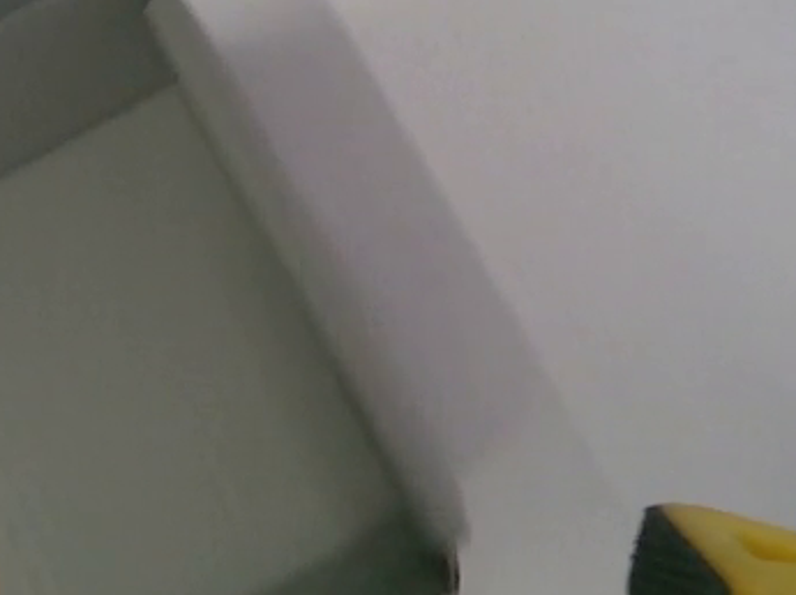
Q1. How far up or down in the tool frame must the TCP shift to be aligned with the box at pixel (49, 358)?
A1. 3.3 centimetres down

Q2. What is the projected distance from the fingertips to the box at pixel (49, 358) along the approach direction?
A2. 8.3 centimetres

